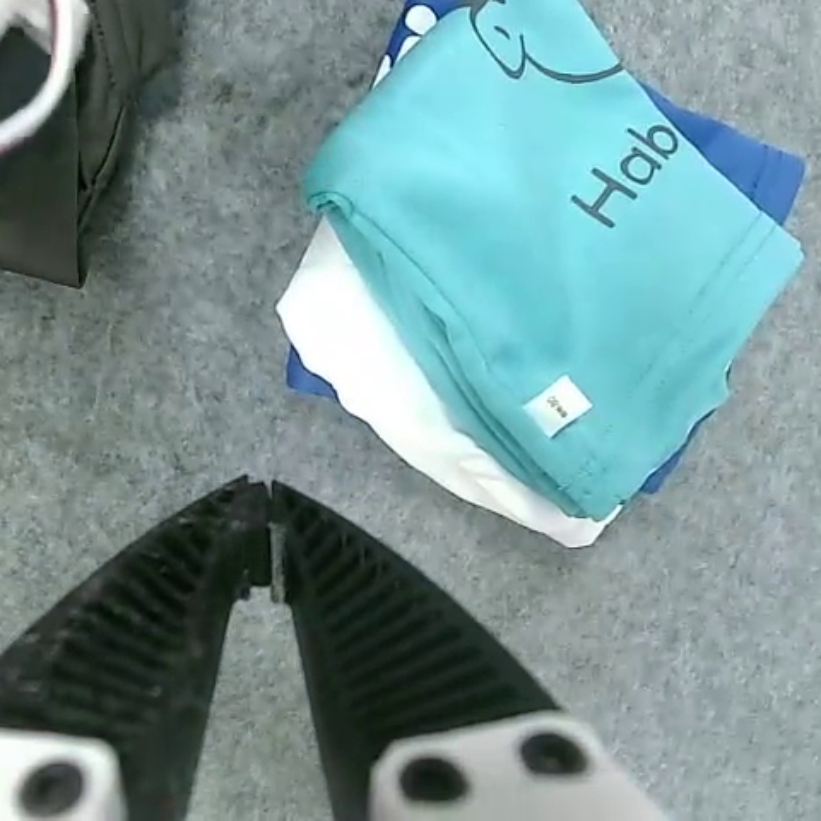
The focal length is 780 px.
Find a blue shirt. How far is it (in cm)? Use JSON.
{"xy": [760, 171], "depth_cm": 30.3}
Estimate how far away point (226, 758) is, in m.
0.31
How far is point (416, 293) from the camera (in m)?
0.23
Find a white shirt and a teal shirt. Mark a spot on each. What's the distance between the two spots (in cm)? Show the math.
White shirt: at (377, 385), depth ≈ 25.3 cm
Teal shirt: at (546, 240), depth ≈ 25.3 cm
Difference in the image plane ≈ 7.2 cm
Depth difference = 25.3 − 25.3 = 0.0 cm
Distance = √(difference in the image plane² + depth difference²) = √(7.2² + 0.0²) = 7.2 cm
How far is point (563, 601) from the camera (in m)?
0.34
